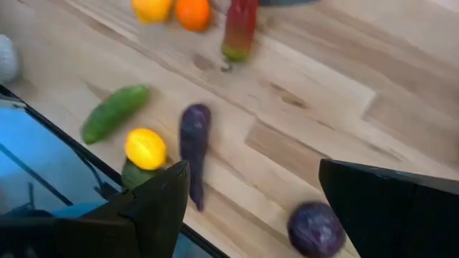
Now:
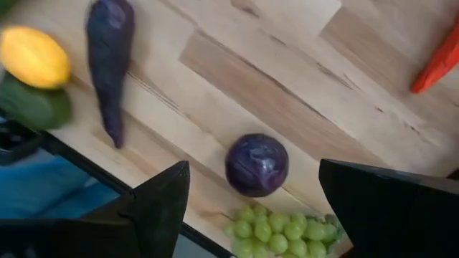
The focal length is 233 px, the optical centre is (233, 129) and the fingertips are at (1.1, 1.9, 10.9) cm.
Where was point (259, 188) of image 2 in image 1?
[320, 254]
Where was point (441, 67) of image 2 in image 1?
out of view
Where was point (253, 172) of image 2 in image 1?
[312, 240]
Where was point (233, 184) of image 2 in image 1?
[296, 247]
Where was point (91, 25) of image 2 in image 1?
[182, 126]
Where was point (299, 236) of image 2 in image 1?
out of view
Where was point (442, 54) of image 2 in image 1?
out of view
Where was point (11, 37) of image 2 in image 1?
[134, 139]
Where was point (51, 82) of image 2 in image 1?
[155, 165]
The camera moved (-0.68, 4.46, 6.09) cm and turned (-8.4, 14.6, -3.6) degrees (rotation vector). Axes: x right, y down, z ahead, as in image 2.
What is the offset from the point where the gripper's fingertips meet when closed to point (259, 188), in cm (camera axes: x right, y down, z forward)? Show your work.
Same point in image 1: (320, 254)
Lens distortion: small, but the point shifts too little to triangulate reliably
Depth: about 22.3 cm
Right of the camera = (x - centre x) * depth / focal length = (259 - 233) * 22.3 / 233 = 2.5 cm
Down from the camera = (y - centre y) * depth / focal length = (188 - 129) * 22.3 / 233 = 5.6 cm
Offset = (right, down, depth) - fingertips = (2.5, 5.6, 22.3) - (1.1, 1.9, 10.9) = (1.4, 3.7, 11.4) cm
Between the fingers? no
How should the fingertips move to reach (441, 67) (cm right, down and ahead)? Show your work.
Same point in image 1: out of view, so can't triangulate
Depth: about 20.5 cm
Right of the camera: about 18.5 cm
Down from the camera: about -5.5 cm
Offset = (right, down, depth) - fingertips = (18.5, -5.5, 20.5) - (1.1, 1.9, 10.9) = (17.4, -7.4, 9.6) cm
Between the fingers? no
